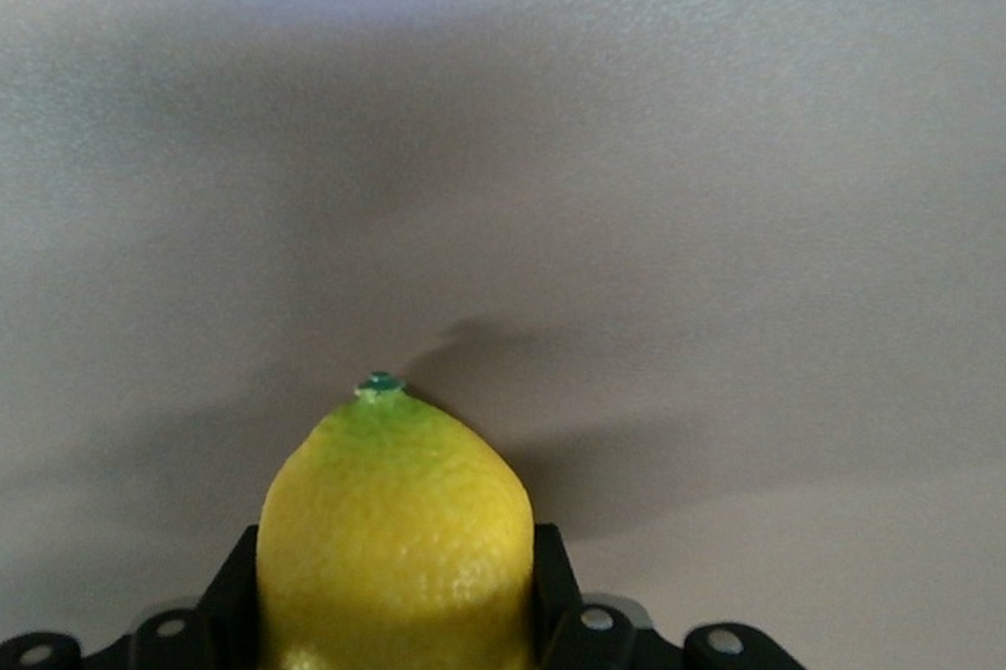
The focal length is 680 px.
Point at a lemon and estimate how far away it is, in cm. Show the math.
Position in the image: (394, 547)
Edge pixels: (257, 547), (532, 547)
Span in the image = 532 - 257 = 275 px
Actual span: about 5.3 cm
Depth = focal length * actual span / span in the image = 680 * 5.3 / 275 = 13.1 cm
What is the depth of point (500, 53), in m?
0.13
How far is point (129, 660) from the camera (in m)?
0.10
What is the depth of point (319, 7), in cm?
12.6
